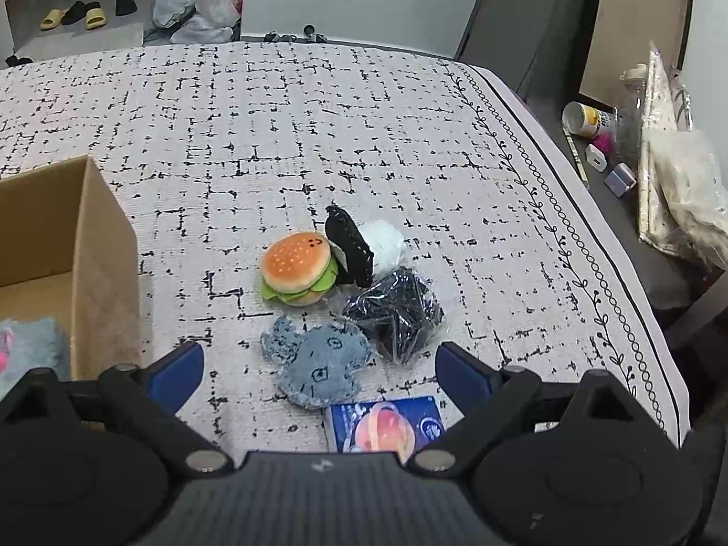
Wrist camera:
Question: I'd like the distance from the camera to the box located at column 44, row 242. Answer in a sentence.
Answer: The distance from the camera to the box located at column 44, row 242 is 0.214 metres.

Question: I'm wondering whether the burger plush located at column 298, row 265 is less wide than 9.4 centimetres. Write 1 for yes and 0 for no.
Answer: 1

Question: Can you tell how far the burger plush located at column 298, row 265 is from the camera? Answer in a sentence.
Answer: The z-distance from the camera to the burger plush located at column 298, row 265 is 0.250 metres.

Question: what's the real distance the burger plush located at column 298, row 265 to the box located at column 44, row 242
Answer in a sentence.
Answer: As the crow flies, the burger plush located at column 298, row 265 to the box located at column 44, row 242 is 0.175 metres.

